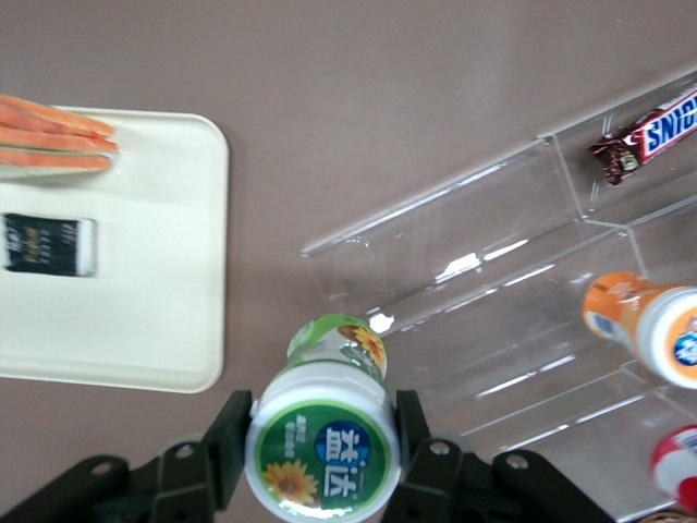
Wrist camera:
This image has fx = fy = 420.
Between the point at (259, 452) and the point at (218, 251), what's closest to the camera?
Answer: The point at (259, 452).
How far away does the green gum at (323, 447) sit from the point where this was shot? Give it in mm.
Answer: 141 mm.
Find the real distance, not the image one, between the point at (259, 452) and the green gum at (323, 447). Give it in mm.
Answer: 22 mm.
